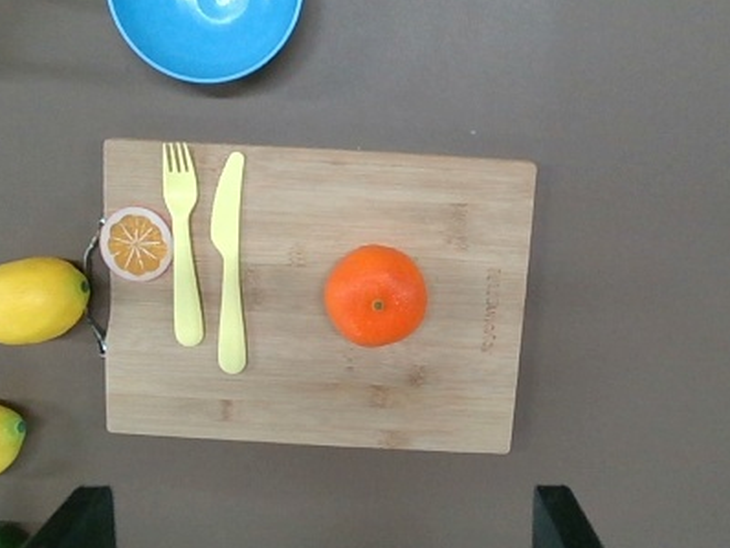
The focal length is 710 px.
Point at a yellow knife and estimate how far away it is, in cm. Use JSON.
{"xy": [228, 198], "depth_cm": 54.0}
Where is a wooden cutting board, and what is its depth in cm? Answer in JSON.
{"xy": [435, 391], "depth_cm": 56.9}
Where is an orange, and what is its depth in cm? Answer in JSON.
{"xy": [375, 290], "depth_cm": 49.5}
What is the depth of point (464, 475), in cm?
59.4
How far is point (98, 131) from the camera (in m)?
0.546
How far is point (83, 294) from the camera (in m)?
0.535
